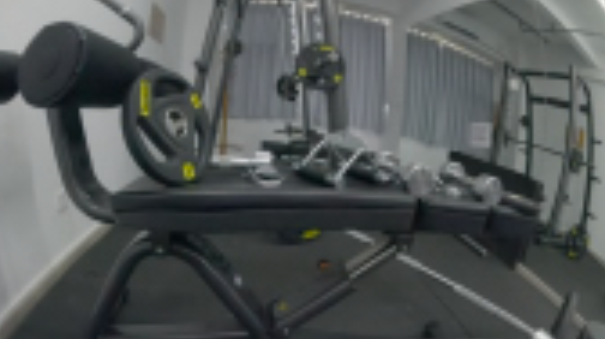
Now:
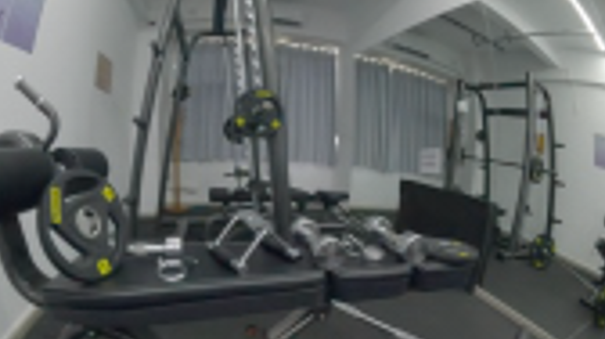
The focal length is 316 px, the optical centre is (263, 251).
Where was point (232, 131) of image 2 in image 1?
[287, 86]
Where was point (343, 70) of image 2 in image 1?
[394, 41]
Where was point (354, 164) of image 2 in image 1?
[402, 134]
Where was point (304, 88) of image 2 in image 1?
[355, 54]
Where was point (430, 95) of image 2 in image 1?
[477, 76]
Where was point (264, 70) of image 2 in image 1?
[326, 26]
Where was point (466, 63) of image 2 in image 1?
[512, 48]
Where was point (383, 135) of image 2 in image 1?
[431, 108]
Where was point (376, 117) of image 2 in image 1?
[425, 90]
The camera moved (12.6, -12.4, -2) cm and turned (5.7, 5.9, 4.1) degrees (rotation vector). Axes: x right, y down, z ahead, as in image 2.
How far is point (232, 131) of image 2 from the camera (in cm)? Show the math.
Same point in image 1: (287, 86)
Lens distortion: too large to triangulate
Depth ≈ 310.6 cm
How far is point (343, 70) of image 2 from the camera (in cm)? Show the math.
Same point in image 1: (394, 41)
Lens distortion: too large to triangulate
Depth ≈ 391.6 cm
